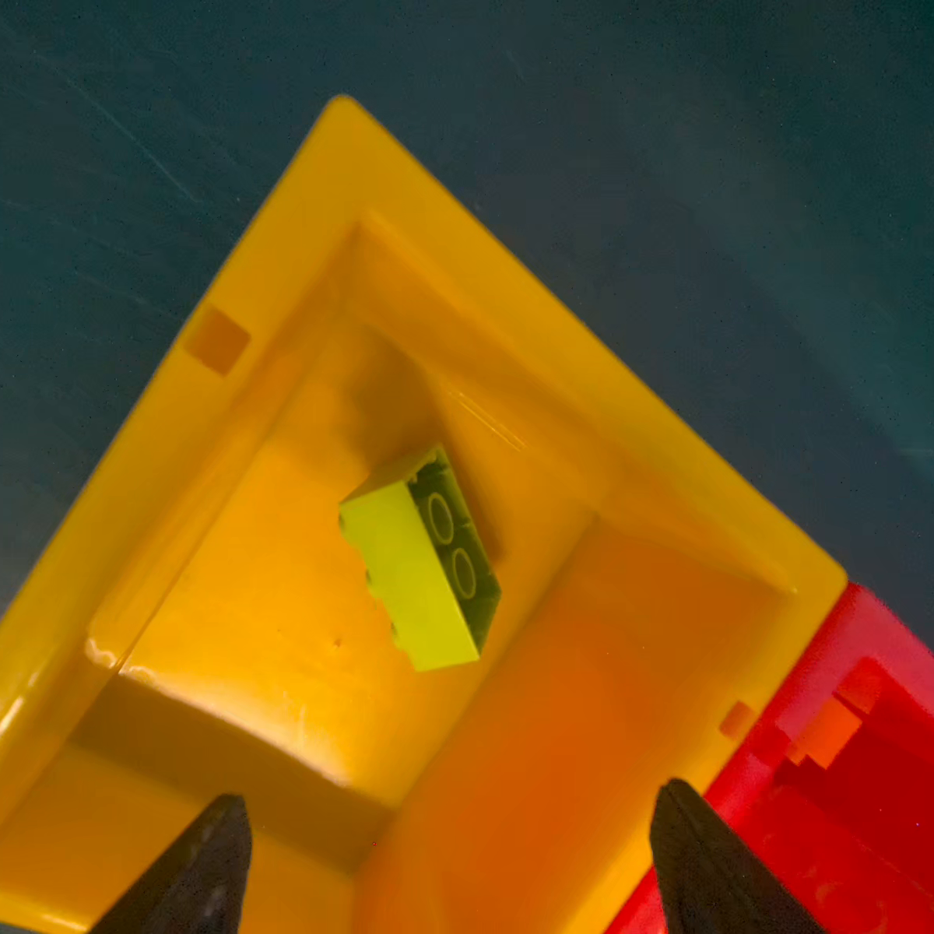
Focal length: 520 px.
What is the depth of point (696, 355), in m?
0.174
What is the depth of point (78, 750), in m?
0.153
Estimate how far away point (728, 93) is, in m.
0.159
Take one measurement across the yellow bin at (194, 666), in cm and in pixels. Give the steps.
Physical span ≈ 11.7 cm
Opposite edges: (72, 510), (638, 879)
Span in pixels = sqrt((638 - 72)^2 + (879 - 510)^2) = 676 px
